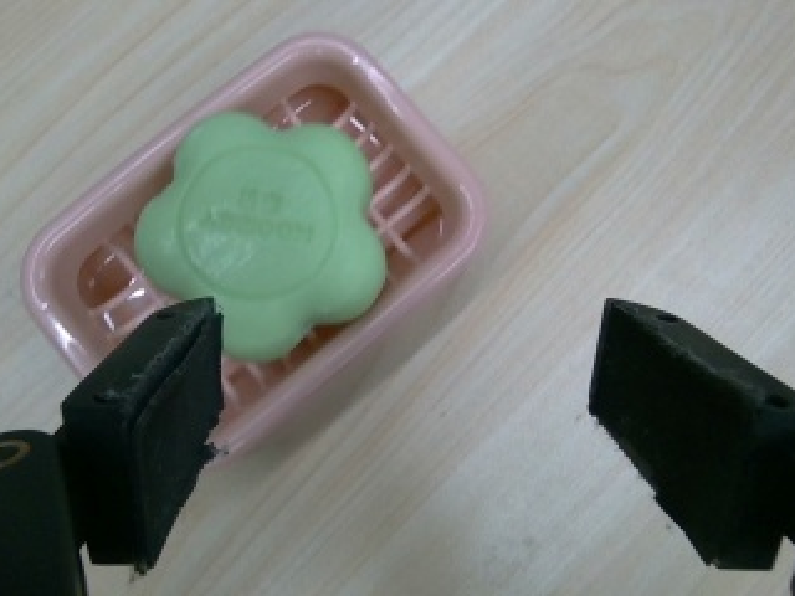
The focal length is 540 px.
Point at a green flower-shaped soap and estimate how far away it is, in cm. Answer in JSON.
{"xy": [257, 237], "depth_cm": 13.3}
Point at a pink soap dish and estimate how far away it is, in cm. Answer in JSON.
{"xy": [319, 80], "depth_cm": 16.6}
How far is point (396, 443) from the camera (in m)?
0.178
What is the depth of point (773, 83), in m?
0.195
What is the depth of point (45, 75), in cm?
18.9
